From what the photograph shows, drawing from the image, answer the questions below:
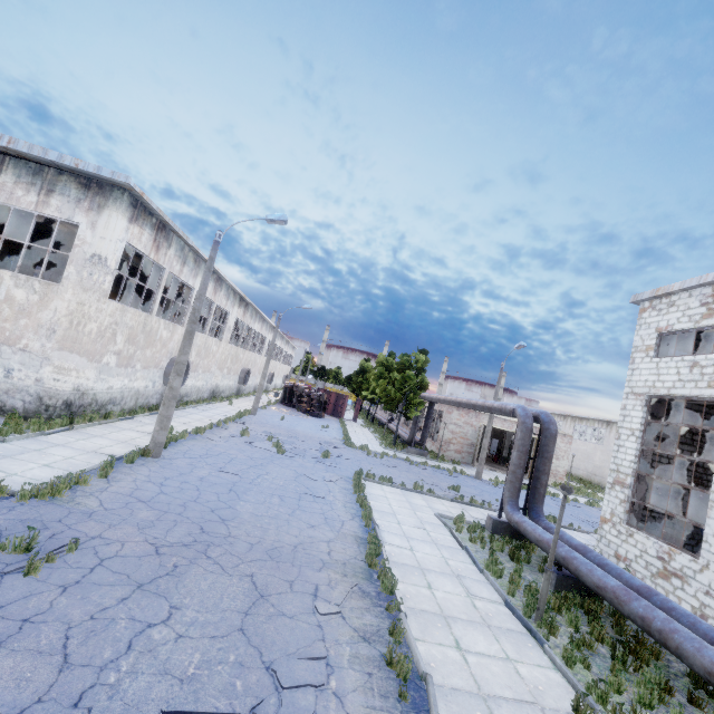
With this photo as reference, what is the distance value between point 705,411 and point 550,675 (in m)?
14.6

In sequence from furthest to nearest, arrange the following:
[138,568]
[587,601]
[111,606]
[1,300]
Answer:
1. [1,300]
2. [587,601]
3. [138,568]
4. [111,606]

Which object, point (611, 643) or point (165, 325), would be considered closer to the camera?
point (611, 643)

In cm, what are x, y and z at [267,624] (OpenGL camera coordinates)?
(-156, -463, -619)

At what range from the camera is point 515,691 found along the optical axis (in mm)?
6070

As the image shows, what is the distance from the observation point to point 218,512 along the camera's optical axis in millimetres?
10031

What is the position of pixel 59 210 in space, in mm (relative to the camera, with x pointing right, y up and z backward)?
(-11939, 5891, -14336)

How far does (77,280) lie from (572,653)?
63.2ft

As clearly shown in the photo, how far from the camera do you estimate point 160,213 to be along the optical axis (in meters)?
16.6

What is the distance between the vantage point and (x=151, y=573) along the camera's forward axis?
22.1 feet

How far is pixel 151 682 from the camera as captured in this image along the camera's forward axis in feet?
15.2

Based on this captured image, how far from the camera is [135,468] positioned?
11.8 m

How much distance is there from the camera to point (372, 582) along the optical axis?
8398mm

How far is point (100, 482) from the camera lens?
33.0 feet

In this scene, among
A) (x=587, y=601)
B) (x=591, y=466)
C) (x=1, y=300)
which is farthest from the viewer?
(x=591, y=466)

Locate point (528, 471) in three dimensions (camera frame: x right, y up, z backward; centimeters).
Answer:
(1625, -1085, -3388)

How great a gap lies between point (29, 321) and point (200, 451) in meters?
8.27

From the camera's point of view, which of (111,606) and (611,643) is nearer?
(111,606)

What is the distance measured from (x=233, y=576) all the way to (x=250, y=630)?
1.56m

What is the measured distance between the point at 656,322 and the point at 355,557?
14925 mm

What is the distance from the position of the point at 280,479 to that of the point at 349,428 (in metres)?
23.4

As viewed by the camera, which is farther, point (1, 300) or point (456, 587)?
point (1, 300)

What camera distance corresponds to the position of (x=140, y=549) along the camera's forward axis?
24.3 feet
